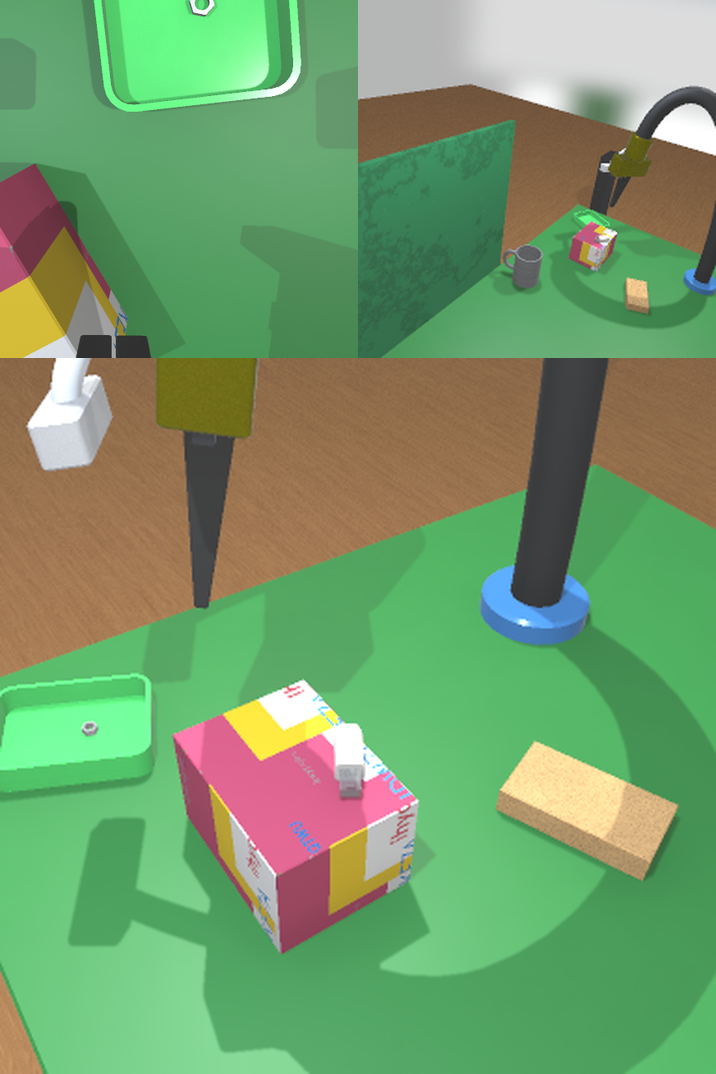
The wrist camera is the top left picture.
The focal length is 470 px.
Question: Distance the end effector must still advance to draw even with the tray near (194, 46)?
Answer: 5.4 inches.

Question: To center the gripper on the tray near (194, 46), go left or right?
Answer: Right.

